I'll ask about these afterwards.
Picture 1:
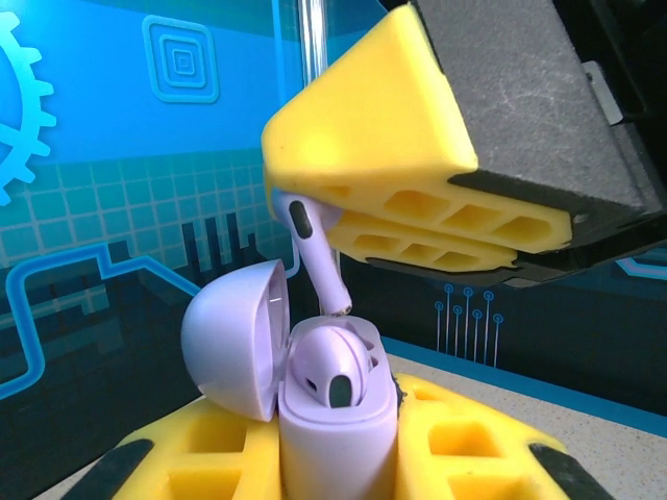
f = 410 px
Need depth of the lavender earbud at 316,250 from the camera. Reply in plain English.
The photo places the lavender earbud at 316,250 at a depth of 3.1 inches.
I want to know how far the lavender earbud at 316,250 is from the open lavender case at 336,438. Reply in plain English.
A string stretched from the lavender earbud at 316,250 to the open lavender case at 336,438 would measure 1.3 inches.
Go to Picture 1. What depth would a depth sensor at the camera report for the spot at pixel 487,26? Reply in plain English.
The spot at pixel 487,26 is at a depth of 2.8 inches.
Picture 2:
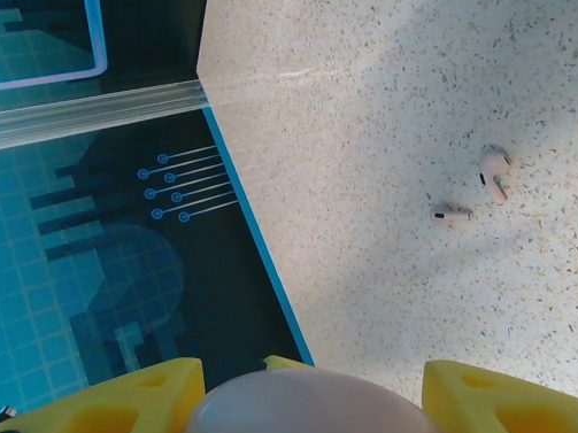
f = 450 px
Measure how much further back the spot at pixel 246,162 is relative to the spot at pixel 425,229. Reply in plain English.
Along the optical axis, the spot at pixel 246,162 lies beyond the spot at pixel 425,229 by 13.2 inches.
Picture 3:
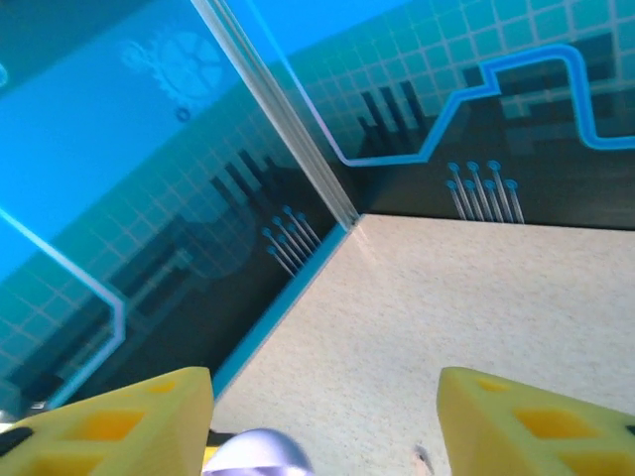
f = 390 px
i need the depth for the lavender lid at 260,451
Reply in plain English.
From where the picture was taken, the lavender lid at 260,451 is about 5.7 inches away.
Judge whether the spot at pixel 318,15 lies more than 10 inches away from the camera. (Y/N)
Y
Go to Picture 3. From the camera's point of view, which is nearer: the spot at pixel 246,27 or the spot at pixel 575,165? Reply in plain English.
Of the spot at pixel 575,165 and the spot at pixel 246,27, the one nearer the lens is the spot at pixel 575,165.
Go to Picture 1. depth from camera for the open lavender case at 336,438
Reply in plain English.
As far as I can tell, the open lavender case at 336,438 is 2.7 inches from the camera.
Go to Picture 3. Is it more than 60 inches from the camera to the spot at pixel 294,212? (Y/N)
N
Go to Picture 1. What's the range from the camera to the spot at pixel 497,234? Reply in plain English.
The depth of the spot at pixel 497,234 is 3.3 inches.
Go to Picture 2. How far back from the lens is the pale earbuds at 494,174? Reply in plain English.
The pale earbuds at 494,174 sit 10.0 inches from the camera.
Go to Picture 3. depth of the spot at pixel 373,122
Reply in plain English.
The depth at the spot at pixel 373,122 is 28.7 inches.
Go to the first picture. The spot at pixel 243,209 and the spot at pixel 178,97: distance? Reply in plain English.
The actual distance between the spot at pixel 243,209 and the spot at pixel 178,97 is close to 8.3 inches.
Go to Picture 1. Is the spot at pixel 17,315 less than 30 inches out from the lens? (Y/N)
Y
